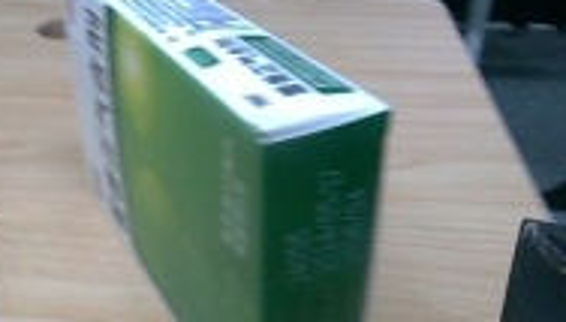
Prompt: What's the depth of the carton located at (224, 167) in this frame?
1) 13.3 cm 2) 24.6 cm
Response: 1

Prompt: Tell me the distance between the camera and the spot at (158, 275).
1) 20.2 cm 2) 9.2 cm
Response: 1

Prompt: Estimate depth: the spot at (112, 151).
1) 55.5 cm 2) 21.1 cm 3) 34.2 cm
Response: 2

Prompt: Under 6 cm from the camera, the spot at (188, 124)?
1) Yes 2) No
Response: 2

Prompt: How far does the spot at (203, 320) sit from the carton located at (224, 167)?
1) 5.8 cm 2) 3.3 cm 3) 1.9 cm
Response: 1

Prompt: Checking: how far is the spot at (257, 269) from my camera right now?
1) 9.0 cm 2) 6.1 cm 3) 13.2 cm 4) 4.1 cm
Response: 3

